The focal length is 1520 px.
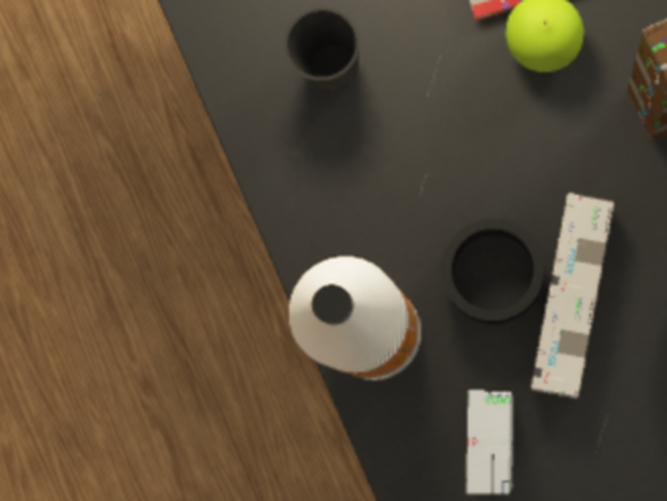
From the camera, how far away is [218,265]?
218.3 centimetres

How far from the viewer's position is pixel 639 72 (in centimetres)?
134.3

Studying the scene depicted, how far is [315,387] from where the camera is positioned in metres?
2.14

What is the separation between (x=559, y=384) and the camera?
54.56 inches

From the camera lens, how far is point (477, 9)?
4.801 ft

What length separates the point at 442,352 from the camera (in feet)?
4.73

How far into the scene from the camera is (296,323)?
3.986 ft
